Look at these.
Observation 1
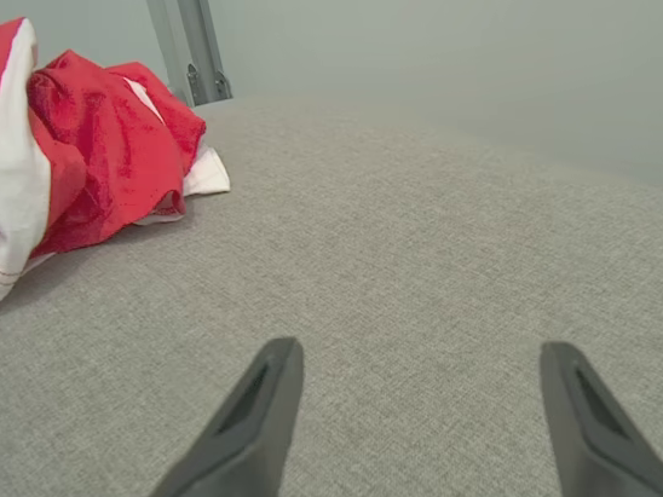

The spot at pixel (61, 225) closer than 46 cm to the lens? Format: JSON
{"value": true}

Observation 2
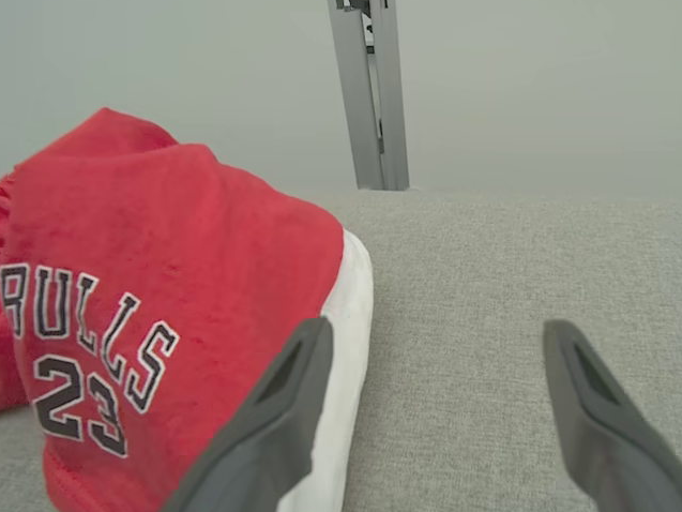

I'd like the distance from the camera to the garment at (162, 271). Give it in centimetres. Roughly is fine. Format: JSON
{"value_cm": 17}

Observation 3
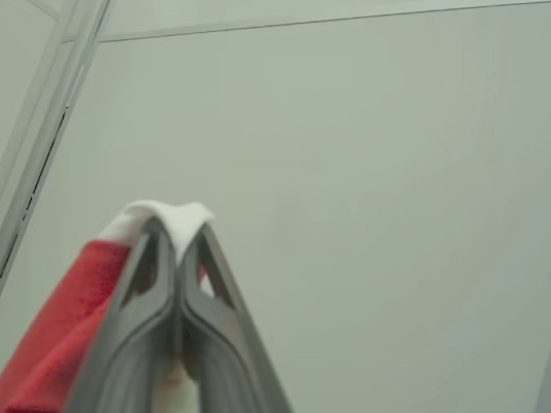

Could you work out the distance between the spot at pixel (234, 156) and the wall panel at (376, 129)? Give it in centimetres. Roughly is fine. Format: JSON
{"value_cm": 21}

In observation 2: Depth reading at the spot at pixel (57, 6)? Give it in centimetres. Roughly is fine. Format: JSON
{"value_cm": 76}

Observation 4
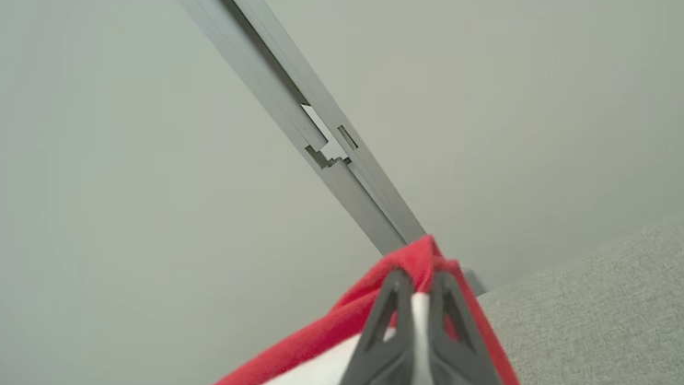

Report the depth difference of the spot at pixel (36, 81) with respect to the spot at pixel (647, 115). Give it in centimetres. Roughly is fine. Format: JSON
{"value_cm": 18}

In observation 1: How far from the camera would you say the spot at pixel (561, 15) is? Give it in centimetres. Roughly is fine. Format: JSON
{"value_cm": 62}

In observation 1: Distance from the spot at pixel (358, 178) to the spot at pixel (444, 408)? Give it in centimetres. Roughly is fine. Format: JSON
{"value_cm": 20}

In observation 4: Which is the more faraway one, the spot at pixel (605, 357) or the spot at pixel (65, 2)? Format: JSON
{"value": "spot at pixel (65, 2)"}

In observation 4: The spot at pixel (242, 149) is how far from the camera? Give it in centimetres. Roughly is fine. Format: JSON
{"value_cm": 65}

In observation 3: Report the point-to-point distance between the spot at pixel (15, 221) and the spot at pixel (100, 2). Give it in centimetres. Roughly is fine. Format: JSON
{"value_cm": 50}

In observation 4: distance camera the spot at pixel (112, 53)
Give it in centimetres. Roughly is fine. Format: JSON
{"value_cm": 63}

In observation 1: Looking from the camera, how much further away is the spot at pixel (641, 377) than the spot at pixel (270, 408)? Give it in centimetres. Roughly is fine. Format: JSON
{"value_cm": 11}

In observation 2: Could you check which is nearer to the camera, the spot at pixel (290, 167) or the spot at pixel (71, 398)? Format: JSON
{"value": "spot at pixel (71, 398)"}

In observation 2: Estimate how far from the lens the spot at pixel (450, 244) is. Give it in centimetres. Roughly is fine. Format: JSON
{"value_cm": 33}

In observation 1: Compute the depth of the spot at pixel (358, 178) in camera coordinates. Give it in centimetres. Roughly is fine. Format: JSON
{"value_cm": 37}

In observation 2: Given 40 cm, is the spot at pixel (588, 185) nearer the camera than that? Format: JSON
{"value": false}

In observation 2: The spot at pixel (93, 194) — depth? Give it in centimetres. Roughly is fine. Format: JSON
{"value_cm": 18}

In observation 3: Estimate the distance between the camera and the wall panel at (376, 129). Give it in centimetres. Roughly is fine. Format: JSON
{"value_cm": 72}

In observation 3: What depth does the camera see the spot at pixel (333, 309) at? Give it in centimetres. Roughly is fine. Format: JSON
{"value_cm": 67}

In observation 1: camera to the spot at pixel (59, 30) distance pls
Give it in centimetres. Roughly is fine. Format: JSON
{"value_cm": 92}

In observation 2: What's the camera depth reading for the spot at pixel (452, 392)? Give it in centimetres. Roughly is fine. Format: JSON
{"value_cm": 22}

